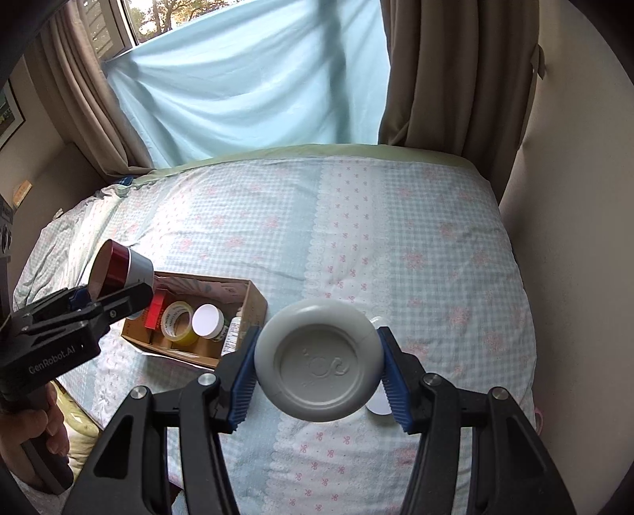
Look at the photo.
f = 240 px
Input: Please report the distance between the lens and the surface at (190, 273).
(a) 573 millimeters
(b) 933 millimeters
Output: (a)
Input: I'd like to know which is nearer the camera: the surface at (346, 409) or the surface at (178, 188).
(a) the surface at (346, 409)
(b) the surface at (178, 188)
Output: (a)
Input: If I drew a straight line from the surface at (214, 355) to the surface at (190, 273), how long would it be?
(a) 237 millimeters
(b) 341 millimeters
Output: (a)
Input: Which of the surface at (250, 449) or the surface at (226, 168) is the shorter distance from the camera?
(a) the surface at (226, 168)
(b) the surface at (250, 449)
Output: (b)
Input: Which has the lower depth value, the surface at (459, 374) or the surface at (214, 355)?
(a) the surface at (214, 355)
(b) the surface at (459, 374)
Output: (b)
